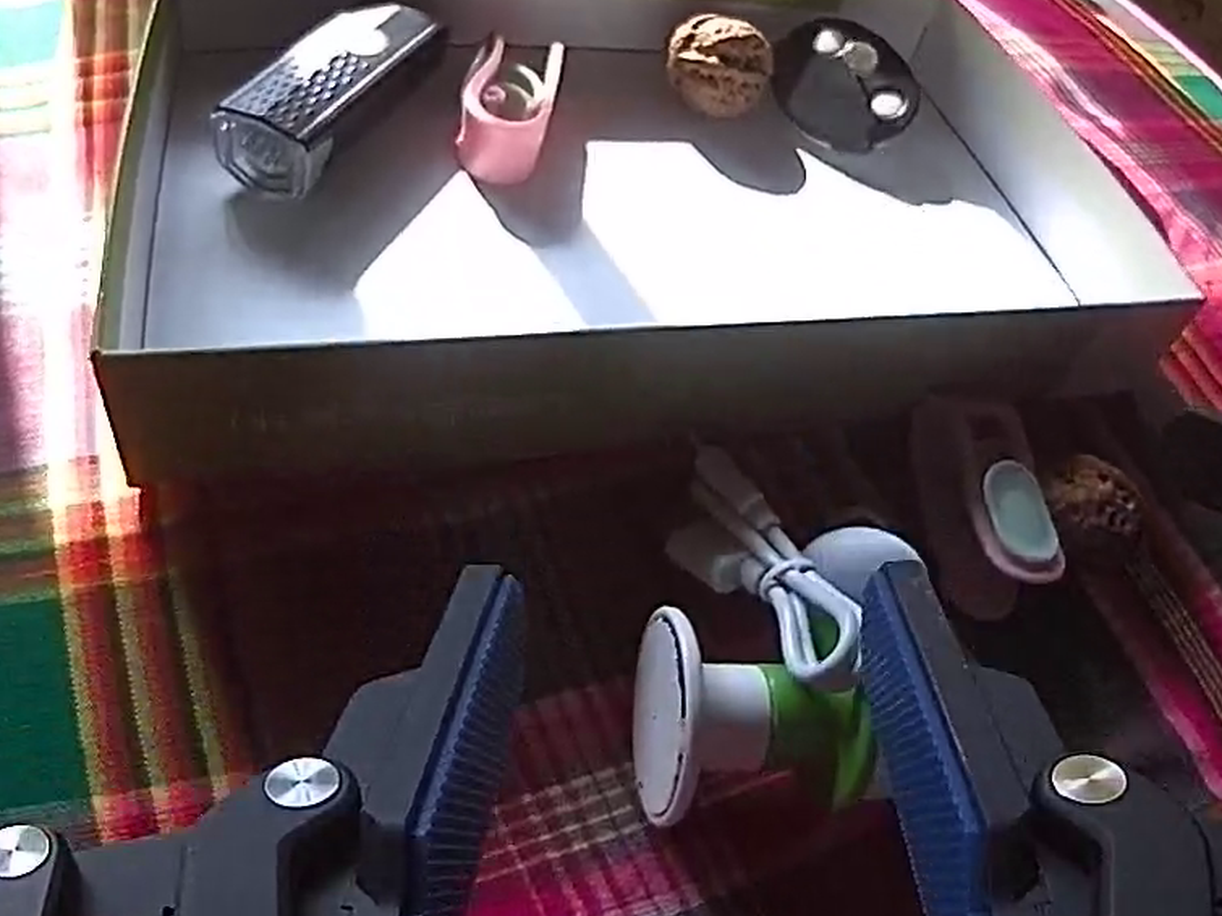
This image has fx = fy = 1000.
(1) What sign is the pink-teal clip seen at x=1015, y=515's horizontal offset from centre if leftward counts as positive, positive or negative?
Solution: negative
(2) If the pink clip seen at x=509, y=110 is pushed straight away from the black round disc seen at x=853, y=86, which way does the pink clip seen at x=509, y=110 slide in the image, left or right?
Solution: left
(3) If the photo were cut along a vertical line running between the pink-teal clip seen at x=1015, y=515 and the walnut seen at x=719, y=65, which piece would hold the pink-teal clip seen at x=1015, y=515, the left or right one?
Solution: right
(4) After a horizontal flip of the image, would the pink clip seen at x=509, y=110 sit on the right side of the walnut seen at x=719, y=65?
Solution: yes
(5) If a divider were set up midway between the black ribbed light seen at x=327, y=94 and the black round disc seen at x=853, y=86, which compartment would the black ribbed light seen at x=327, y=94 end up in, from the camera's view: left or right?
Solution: left
